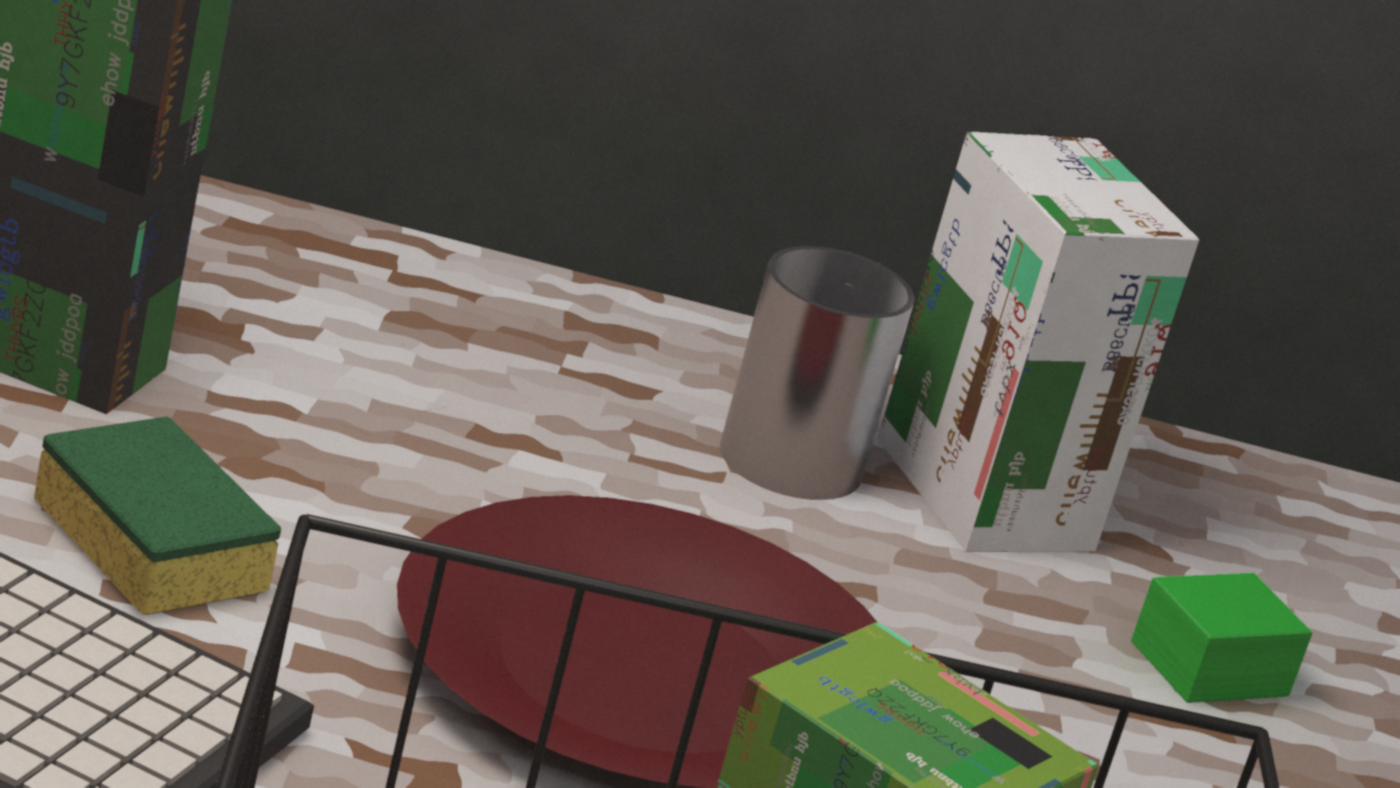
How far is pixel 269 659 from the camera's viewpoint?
1.030 meters

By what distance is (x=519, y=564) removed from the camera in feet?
3.651

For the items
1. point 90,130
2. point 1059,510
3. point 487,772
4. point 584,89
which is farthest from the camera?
point 584,89

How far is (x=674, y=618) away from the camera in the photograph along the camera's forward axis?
1358mm

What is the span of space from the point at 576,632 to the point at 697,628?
54 millimetres

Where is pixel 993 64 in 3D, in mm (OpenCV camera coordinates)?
(154, -173, 1748)

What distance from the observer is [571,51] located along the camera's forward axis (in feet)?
5.801

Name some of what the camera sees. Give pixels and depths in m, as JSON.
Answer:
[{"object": "plate", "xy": [614, 638], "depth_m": 1.333}, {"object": "block", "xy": [1221, 637], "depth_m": 1.388}]

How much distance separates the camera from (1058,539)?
4.884ft

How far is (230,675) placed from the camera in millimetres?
1224

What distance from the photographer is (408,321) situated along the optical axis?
1.544 meters

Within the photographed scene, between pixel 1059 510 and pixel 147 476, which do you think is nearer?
pixel 147 476

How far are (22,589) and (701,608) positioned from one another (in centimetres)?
28.3

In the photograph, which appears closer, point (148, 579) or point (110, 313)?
point (148, 579)

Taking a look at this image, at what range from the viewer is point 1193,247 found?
1.430 metres

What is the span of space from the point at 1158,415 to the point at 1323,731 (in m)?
0.440

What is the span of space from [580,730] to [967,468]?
0.279m

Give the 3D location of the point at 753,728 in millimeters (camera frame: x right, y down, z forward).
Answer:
(16, 103, 1019)
